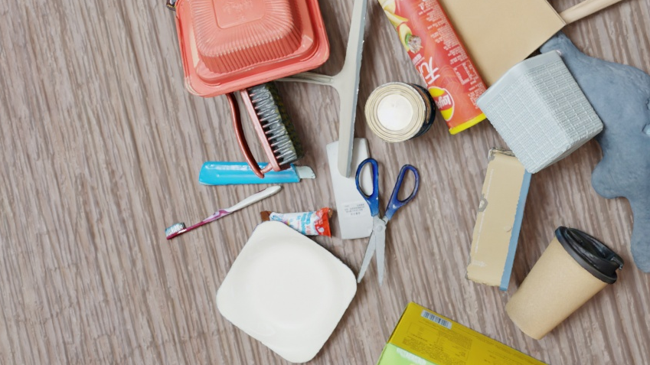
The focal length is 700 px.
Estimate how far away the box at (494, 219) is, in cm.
88.6
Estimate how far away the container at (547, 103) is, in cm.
83.1
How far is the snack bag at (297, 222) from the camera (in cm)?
96.1
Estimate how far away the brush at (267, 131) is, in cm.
91.2
